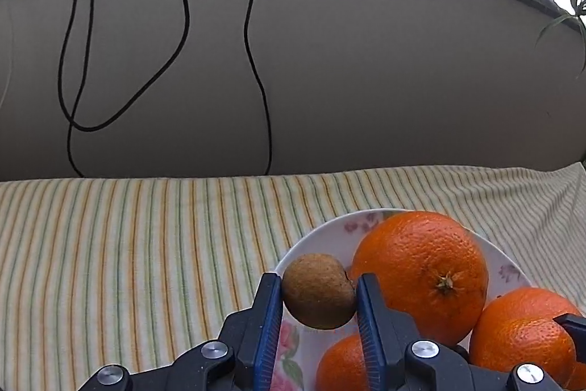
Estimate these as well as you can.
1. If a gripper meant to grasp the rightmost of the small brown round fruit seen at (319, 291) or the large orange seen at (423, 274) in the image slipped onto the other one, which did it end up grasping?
the small brown round fruit
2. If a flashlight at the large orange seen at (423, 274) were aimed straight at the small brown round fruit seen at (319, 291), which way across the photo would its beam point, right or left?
left
